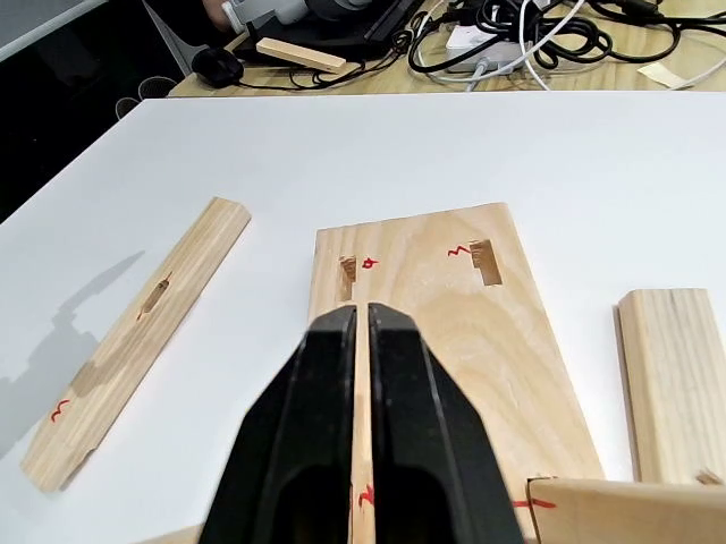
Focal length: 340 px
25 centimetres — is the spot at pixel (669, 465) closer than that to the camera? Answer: Yep
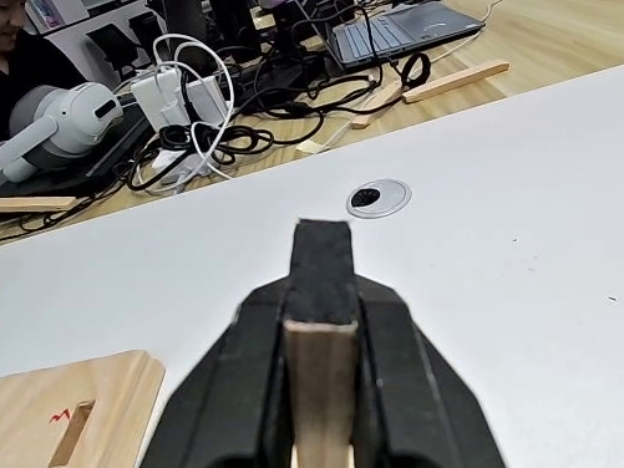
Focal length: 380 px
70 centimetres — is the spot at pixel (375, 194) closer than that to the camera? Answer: Yep
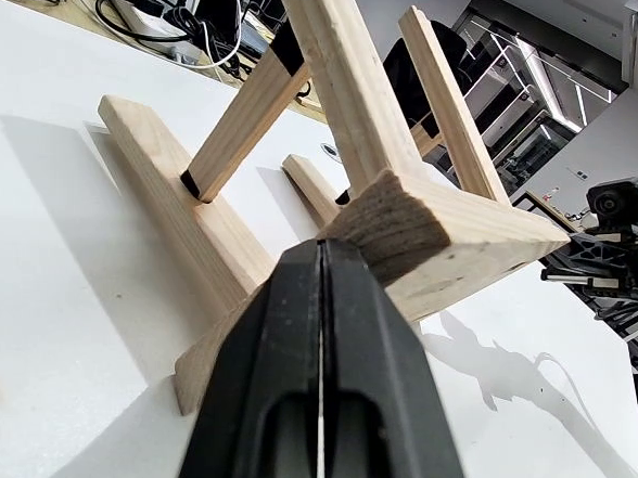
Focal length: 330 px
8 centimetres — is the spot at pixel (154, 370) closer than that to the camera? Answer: Nope
